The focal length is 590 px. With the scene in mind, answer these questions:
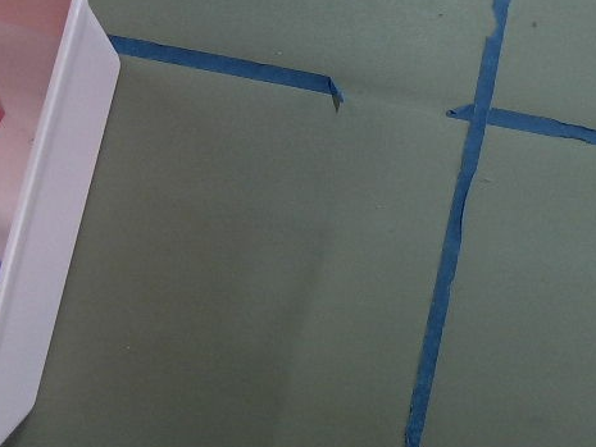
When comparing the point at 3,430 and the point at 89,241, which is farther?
the point at 89,241

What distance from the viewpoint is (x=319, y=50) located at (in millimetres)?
348

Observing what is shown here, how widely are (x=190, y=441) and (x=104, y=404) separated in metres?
0.056

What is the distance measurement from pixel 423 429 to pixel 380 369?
0.044 meters

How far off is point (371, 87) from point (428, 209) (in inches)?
3.12

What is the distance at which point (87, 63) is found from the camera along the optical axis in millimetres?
278

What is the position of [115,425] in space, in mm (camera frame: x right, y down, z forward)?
(-108, 120, 349)

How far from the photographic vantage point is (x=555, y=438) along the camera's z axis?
1.172 feet

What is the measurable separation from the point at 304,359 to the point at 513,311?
12.6 centimetres

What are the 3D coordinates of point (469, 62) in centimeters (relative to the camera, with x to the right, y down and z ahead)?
(10.0, -9.5, 35.1)

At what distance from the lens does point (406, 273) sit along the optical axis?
1.155ft

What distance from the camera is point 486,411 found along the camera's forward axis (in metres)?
0.355

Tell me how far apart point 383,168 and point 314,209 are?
4.7 centimetres

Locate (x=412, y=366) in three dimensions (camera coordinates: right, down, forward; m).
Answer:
(0.067, 0.085, 0.353)

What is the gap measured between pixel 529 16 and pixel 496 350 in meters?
0.197

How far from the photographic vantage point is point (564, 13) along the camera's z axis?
13.87 inches

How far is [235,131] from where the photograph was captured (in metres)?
0.347

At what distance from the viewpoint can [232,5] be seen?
346 mm

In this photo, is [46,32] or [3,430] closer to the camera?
[3,430]

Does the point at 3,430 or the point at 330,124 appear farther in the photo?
the point at 330,124

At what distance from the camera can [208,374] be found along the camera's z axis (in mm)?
350
